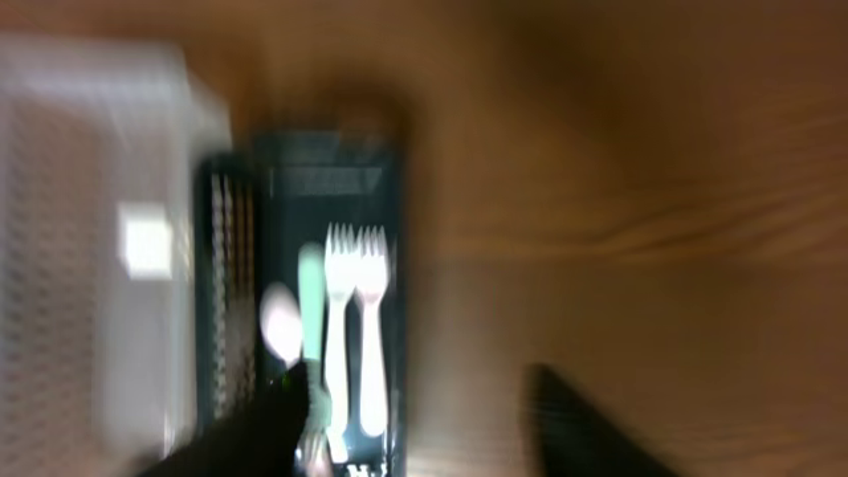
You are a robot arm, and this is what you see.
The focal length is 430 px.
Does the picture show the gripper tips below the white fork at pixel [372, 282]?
yes
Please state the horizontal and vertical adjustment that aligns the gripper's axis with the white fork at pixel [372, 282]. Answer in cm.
4cm to the left; 11cm down
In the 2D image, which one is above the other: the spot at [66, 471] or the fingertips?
the fingertips
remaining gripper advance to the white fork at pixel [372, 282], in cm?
approx. 23cm
